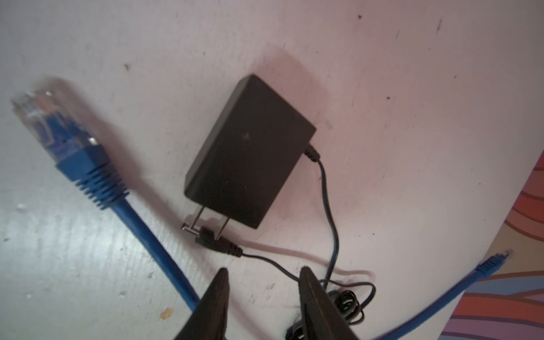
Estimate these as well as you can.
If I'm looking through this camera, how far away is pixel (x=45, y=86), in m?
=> 0.070 m
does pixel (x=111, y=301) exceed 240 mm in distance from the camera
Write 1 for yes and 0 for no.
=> 0
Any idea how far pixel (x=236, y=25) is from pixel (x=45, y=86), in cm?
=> 7.7 cm
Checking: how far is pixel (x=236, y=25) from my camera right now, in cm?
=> 8.3 cm
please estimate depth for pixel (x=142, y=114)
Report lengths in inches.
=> 3.2 in
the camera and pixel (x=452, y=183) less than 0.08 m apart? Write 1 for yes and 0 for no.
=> 0
